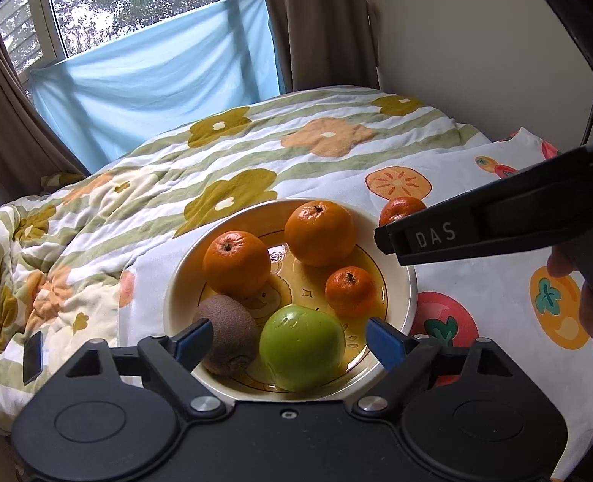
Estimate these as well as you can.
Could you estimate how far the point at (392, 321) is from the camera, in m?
0.191 metres

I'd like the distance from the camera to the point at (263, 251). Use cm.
23.2 centimetres

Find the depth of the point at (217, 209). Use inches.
25.8 inches

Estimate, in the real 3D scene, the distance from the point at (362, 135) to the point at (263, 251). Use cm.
72.6 centimetres

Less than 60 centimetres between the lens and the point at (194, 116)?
no

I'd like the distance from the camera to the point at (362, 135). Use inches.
32.7 inches

